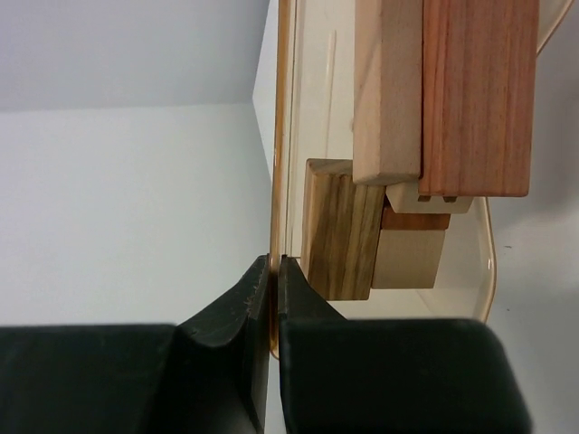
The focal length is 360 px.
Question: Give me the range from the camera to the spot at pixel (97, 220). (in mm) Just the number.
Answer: 662

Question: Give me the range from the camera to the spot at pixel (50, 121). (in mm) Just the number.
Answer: 707

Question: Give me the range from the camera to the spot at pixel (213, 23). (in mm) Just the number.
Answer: 600

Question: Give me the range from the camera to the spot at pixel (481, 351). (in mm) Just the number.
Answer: 32

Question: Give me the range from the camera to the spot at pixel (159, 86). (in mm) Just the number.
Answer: 710

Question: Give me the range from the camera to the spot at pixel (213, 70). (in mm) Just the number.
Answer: 697

